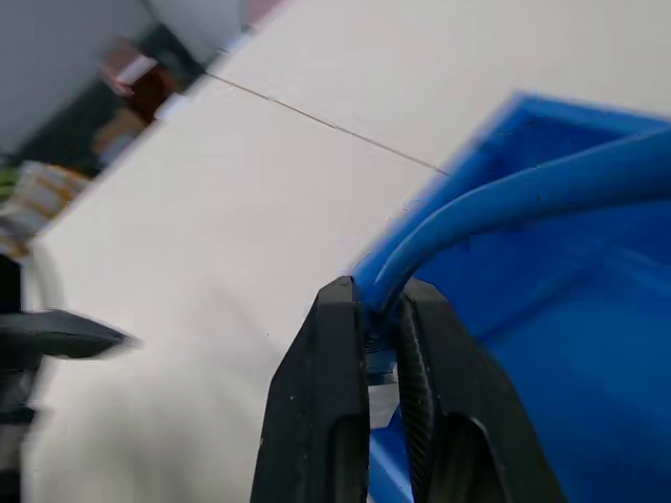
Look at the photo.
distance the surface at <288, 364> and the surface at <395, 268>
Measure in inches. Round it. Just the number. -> 1
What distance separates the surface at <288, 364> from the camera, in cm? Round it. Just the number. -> 7
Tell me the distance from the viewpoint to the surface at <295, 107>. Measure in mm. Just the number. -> 481
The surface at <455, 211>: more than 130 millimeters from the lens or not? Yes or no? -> no
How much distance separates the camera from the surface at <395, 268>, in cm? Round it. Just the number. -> 7
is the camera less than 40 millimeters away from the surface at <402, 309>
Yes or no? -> no
